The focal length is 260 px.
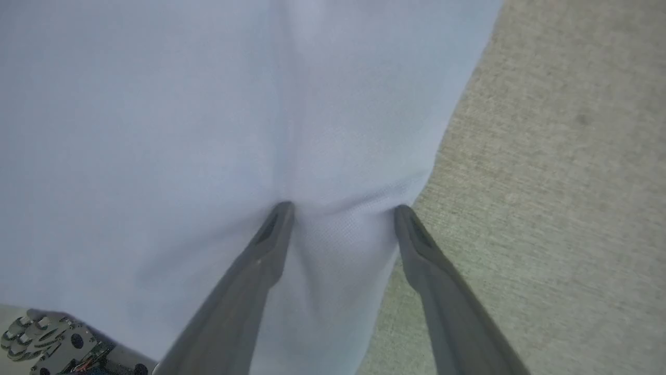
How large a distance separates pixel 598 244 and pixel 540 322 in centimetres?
3.6

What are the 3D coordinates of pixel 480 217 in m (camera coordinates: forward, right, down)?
(0.099, 0.057, 0.012)

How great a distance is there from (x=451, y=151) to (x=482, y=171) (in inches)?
0.53

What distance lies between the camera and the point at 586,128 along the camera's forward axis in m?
0.092

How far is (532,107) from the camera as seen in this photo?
9.4cm

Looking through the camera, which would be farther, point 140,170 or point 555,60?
point 140,170

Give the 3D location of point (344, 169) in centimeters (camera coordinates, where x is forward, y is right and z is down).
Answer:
(10.4, 0.4, -0.7)

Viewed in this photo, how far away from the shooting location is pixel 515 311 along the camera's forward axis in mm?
98

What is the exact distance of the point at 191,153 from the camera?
11.1 centimetres

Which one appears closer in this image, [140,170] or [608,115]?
[608,115]

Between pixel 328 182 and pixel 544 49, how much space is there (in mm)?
95

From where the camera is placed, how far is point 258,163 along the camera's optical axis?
10.8cm

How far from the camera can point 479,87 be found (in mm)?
98

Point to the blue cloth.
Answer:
(208, 104)

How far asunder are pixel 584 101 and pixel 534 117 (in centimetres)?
1.9

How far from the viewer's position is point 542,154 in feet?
0.309

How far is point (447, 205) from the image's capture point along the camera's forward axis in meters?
0.101
